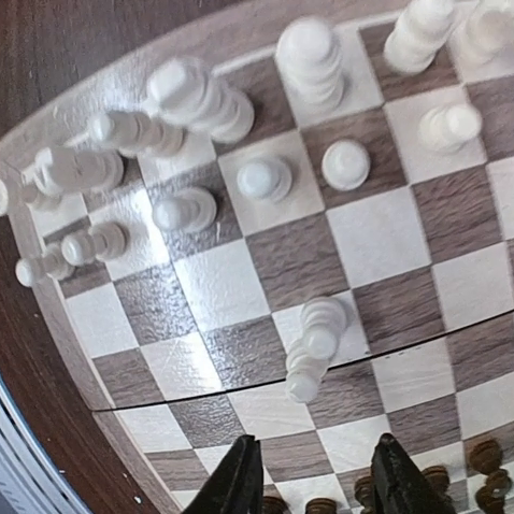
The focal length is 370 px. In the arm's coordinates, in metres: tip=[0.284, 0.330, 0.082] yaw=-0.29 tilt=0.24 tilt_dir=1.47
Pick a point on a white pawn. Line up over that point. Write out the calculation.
White pawn: at (446, 128)
Spot straight below the gripper: (320, 373)
Gap right in the picture ≈ 0.039 m
Gap up in the picture ≈ 0.088 m
Picture right, in the arm's axes = (cos(yaw), sin(yaw)) = (cos(-0.29), sin(-0.29)) = (0.958, -0.286)
Picture up, in the arm's axes = (-sin(yaw), cos(yaw)) = (0.286, 0.958)
Move = gap right × picture right + gap up × picture up = 0.039 × (0.958, -0.286) + 0.088 × (0.286, 0.958) = (0.063, 0.073) m
Goal = tip + move = (0.284, 0.330) + (0.063, 0.073) = (0.347, 0.403) m
Distance to move = √(0.063² + 0.073²) = 0.096 m
Already lined up (within 0.02 m)? 0.096 ≥ 0.02, so no
